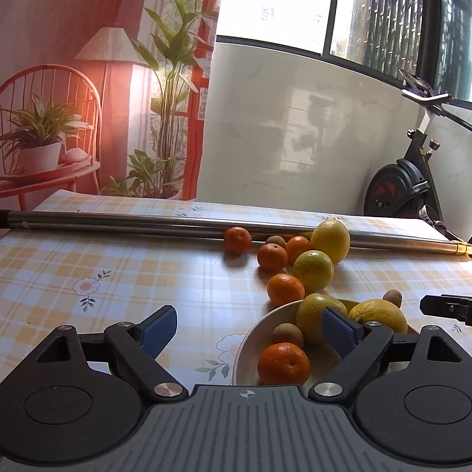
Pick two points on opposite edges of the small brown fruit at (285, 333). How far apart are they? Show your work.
True size ≈ 2.6 cm
Opposite edges: (272, 332), (303, 336)
Apparent size = √((303 − 272)² + (336 − 332)²) = 31 px
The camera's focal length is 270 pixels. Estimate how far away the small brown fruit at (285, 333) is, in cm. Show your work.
Depth = focal length × true size / apparent size = 270 × 2.6 / 31 = 22.6 cm
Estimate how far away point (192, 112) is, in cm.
101.7
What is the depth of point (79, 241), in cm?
32.2
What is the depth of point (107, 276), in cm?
27.6
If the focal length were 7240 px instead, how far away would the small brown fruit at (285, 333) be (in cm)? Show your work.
Depth = focal length × true size / apparent size = 7240 × 2.6 / 31 = 607.2 cm
